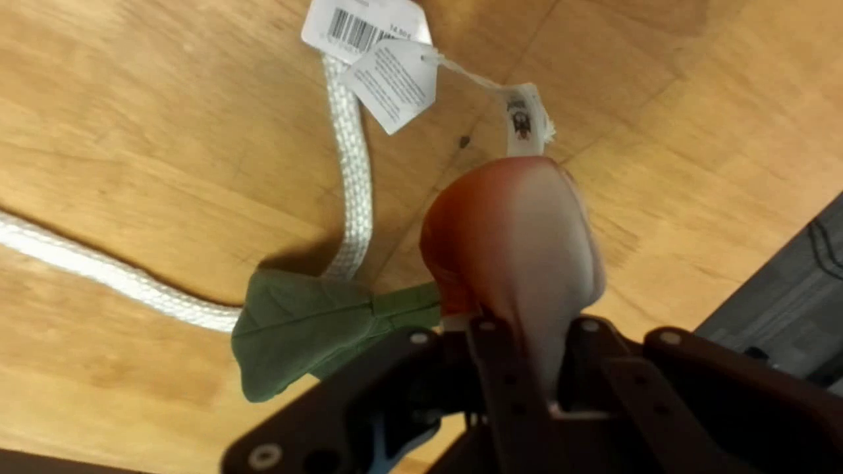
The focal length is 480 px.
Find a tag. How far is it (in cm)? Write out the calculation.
Location: (346, 24)
Edge pixels: (301, 31), (429, 31)
Size in the image = 429 - 301 = 128 px
Real size ≈ 5.3 cm
Depth = focal length × real size / size in the image = 480 × 5.3 / 128 = 19.9 cm
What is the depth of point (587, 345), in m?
0.121
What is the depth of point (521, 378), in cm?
9.8
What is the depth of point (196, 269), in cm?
24.8
